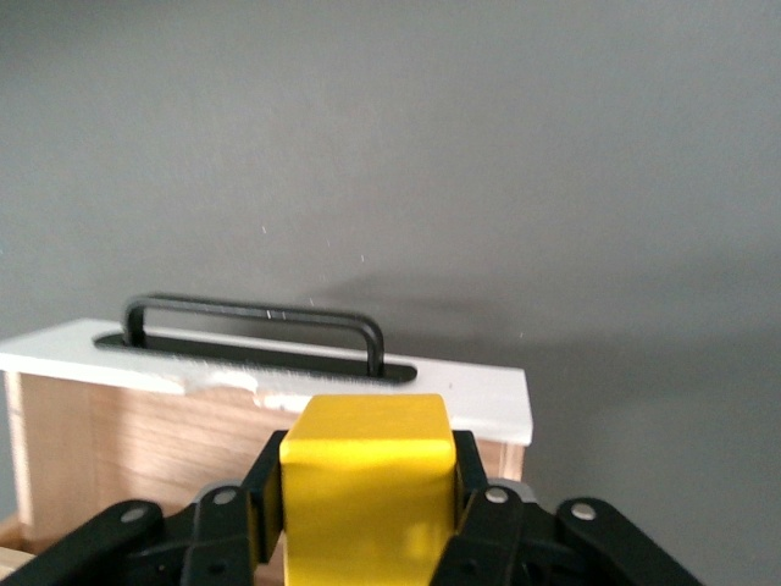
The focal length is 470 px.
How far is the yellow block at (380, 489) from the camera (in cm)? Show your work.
Real size ≈ 4.8 cm
Endpoints: (282, 491), (453, 489)
Size in pixels = √((453 - 282)² + (491 - 489)²) = 171 px
Distance = focal length · real size / size in pixels = 470 · 4.8 / 171 = 13.2 cm
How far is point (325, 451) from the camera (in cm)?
13.2
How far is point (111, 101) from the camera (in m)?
0.418
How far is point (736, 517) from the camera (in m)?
0.395
